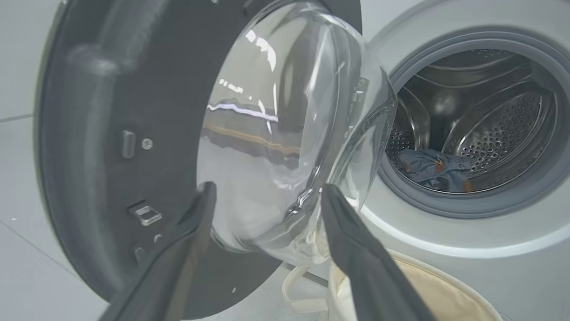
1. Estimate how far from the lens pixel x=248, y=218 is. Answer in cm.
Roughly 23.1 cm
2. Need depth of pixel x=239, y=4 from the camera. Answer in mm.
Roughly 188 mm
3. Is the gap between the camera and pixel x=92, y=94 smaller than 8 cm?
No
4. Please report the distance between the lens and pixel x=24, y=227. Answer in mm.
Roughly 793 mm
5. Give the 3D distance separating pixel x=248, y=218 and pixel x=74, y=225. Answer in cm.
Roughly 12.3 cm
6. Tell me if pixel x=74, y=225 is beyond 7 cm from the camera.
Yes
